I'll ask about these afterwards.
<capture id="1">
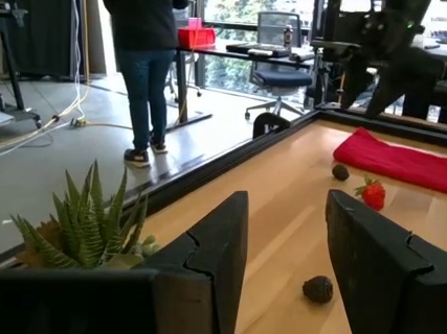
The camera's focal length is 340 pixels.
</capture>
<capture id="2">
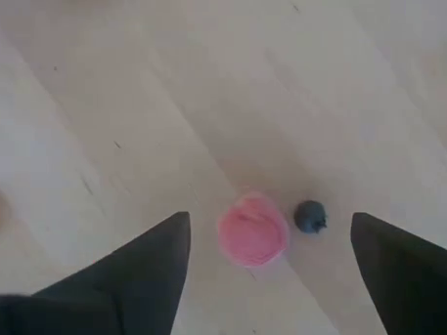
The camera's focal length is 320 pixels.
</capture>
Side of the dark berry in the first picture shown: right.
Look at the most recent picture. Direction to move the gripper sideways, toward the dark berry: right.
